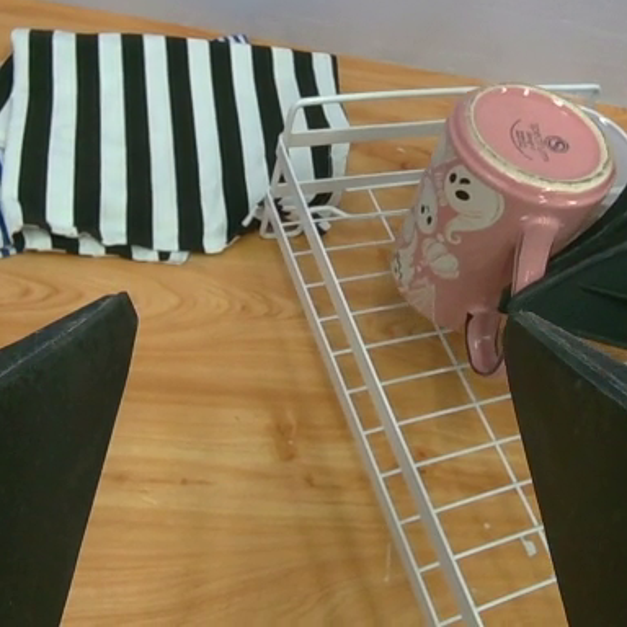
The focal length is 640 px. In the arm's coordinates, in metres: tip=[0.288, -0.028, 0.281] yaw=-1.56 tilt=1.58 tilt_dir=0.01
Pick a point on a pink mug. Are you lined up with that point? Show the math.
Pink mug: pixel (518, 177)
Going straight down, the gripper lands at: (222, 584)
Gap right in the picture ≈ 0.103 m
Gap up in the picture ≈ 0.134 m
Picture right, in the arm's axes = (cos(yaw), sin(yaw)) = (cos(-1.56), sin(-1.56)) = (0.011, -1.000)
Picture up, in the arm's axes = (-sin(yaw), cos(yaw)) = (1.000, 0.011)
Move = gap right × picture right + gap up × picture up = 0.103 × (0.011, -1.000) + 0.134 × (1.000, 0.011) = (0.135, -0.102) m
Goal = tip + move = (0.288, -0.028) + (0.135, -0.102) = (0.423, -0.130) m
Length of the move = √(0.135² + (-0.102)²) = 0.169 m
Lined up (within 0.02 m)? 0.169 ≥ 0.02, so no
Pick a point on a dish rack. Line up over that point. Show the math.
Dish rack: pixel (431, 423)
Going straight down, the gripper lands at: (222, 584)
Gap right in the picture ≈ 0.130 m
Gap up in the picture ≈ 0.108 m
Picture right, in the arm's axes = (cos(yaw), sin(yaw)) = (cos(-1.56), sin(-1.56)) = (0.011, -1.000)
Picture up, in the arm's axes = (-sin(yaw), cos(yaw)) = (1.000, 0.011)
Move = gap right × picture right + gap up × picture up = 0.130 × (0.011, -1.000) + 0.108 × (1.000, 0.011) = (0.109, -0.129) m
Goal = tip + move = (0.288, -0.028) + (0.109, -0.129) = (0.397, -0.157) m
Length of the move = √(0.109² + (-0.129)²) = 0.169 m
Lined up already (within 0.02 m)? 0.169 ≥ 0.02, so no
